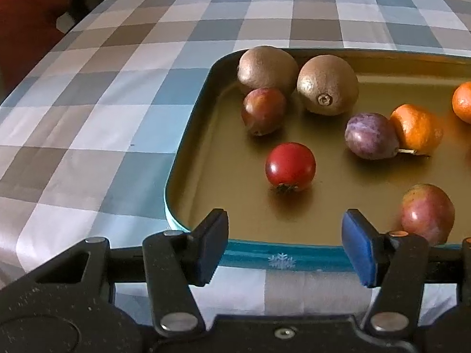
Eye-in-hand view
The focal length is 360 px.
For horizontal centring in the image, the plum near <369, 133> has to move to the left.
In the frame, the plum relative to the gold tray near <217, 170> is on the right.
